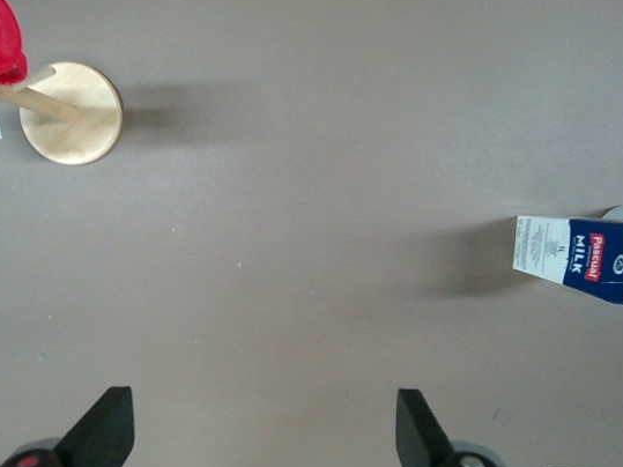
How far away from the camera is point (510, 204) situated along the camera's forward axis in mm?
593

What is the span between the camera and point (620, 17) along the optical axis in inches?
22.77

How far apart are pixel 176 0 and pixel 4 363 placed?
1.738 ft

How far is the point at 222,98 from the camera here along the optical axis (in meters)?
0.566

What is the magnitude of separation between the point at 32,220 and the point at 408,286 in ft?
1.644

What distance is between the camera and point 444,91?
0.577 m

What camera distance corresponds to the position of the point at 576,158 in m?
0.592

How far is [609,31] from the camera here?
579 mm

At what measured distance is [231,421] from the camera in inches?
23.75

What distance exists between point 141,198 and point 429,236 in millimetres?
377

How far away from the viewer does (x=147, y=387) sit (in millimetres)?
594

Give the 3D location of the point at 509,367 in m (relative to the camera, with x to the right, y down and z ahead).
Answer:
(0.269, 0.182, 0.612)

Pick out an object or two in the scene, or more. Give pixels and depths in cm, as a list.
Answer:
- milk [590, 262]: 45.4 cm

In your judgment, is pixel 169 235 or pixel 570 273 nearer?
pixel 570 273

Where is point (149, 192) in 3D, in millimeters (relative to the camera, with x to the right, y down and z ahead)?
(-209, -53, 572)

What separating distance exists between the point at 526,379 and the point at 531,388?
0.015m

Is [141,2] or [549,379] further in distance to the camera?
[549,379]

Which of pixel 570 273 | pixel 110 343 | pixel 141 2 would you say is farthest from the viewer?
pixel 110 343
